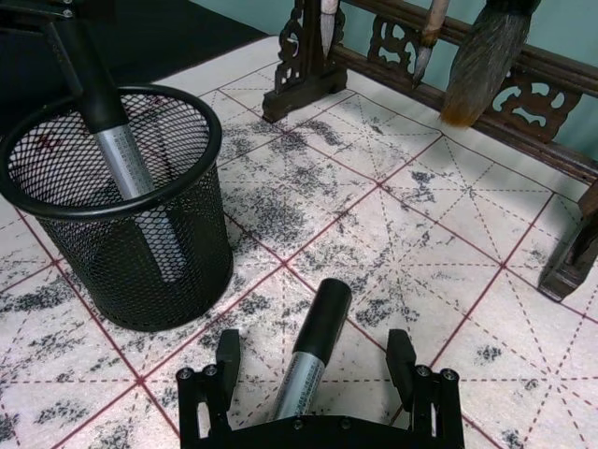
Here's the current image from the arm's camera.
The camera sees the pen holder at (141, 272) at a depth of 160 mm.
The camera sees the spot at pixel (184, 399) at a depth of 126 mm.
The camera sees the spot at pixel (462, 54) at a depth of 204 mm.
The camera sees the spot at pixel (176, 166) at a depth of 211 mm.
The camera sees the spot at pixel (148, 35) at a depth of 441 mm.
